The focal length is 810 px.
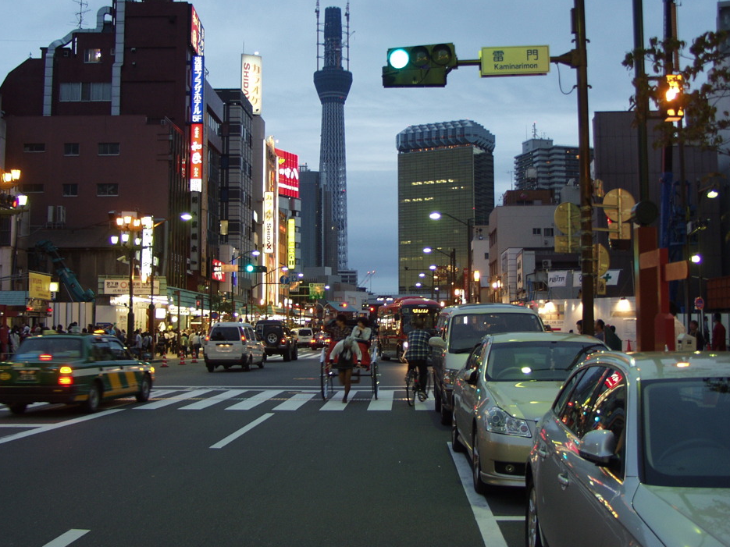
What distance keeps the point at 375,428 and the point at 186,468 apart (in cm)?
472

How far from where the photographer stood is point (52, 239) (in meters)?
60.1

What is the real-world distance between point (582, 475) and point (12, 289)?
5140 cm

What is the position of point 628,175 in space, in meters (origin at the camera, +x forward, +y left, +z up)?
(73.68, -24.02, 8.88)

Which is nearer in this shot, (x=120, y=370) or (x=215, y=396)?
(x=120, y=370)

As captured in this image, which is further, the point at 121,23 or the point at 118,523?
the point at 121,23

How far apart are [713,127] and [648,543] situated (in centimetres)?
835

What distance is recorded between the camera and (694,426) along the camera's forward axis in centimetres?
426

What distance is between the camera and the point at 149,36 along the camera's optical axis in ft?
231

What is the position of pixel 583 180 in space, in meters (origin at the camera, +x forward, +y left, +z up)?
(15.76, -4.25, 1.81)

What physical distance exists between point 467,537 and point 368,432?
22.0 feet

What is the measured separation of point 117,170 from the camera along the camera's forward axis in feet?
211

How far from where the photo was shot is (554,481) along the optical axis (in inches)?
199

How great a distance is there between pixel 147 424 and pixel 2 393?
313 cm

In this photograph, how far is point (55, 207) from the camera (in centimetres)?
6189

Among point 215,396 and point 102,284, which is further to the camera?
point 102,284

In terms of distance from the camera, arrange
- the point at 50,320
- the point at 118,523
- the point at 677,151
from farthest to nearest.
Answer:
the point at 677,151 > the point at 50,320 > the point at 118,523

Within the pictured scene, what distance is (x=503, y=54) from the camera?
13.0m

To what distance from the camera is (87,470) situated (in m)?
9.84

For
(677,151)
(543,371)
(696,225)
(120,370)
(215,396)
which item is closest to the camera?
(543,371)

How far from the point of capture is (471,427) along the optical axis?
9.06m

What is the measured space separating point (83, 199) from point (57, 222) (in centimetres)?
351

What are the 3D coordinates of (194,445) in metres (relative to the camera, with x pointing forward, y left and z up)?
(11.99, 2.51, -2.53)
